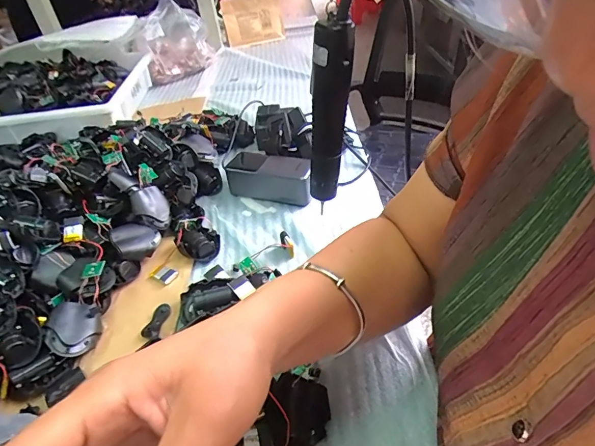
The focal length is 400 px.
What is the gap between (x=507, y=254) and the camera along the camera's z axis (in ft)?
0.734

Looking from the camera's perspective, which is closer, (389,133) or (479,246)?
(479,246)

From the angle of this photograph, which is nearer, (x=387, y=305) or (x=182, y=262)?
(x=387, y=305)

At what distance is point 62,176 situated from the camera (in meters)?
0.569

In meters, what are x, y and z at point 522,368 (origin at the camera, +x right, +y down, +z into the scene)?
(0.116, 0.075, 0.209)

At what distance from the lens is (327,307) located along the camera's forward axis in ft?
0.871

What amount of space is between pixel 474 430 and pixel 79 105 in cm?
82.9

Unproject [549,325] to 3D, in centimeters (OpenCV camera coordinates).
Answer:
(12.2, 5.0, 19.6)

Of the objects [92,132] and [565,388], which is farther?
[92,132]

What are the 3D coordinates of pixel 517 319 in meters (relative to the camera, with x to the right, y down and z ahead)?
(0.113, 0.050, 0.208)

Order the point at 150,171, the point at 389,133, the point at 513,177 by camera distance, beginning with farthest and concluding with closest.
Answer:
the point at 389,133 > the point at 150,171 > the point at 513,177

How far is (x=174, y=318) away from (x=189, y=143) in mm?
296

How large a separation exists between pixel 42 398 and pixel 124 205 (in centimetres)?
24.5

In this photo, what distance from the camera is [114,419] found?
6.36 inches

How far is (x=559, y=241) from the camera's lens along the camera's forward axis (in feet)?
0.615

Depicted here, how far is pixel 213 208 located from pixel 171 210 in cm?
6.0

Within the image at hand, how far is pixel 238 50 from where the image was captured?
3.794 feet

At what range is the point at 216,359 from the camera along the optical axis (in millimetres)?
183

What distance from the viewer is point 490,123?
0.237 metres

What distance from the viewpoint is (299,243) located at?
0.523m

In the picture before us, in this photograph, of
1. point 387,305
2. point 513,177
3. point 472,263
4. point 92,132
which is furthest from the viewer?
point 92,132

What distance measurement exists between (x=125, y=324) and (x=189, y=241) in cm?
12.3

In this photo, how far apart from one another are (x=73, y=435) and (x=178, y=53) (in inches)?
42.40
